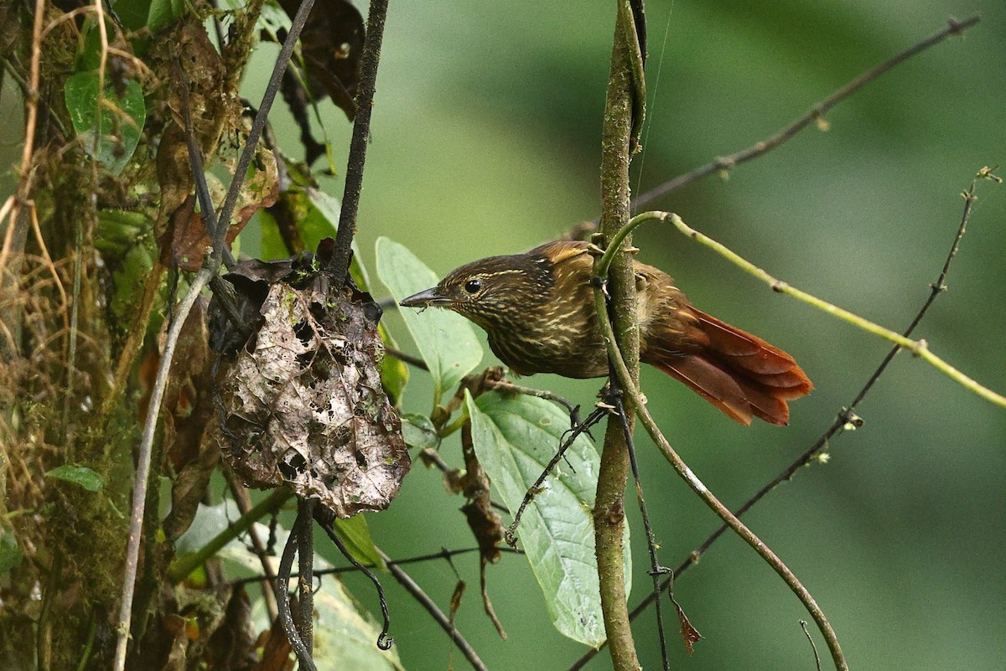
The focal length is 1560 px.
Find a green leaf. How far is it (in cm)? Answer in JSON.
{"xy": [553, 508], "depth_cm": 62.1}
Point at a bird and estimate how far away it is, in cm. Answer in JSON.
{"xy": [573, 343], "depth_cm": 69.5}
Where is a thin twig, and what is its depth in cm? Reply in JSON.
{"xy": [806, 117], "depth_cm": 76.4}
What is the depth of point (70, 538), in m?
0.62
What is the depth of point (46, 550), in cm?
61.4
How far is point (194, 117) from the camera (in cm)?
59.3
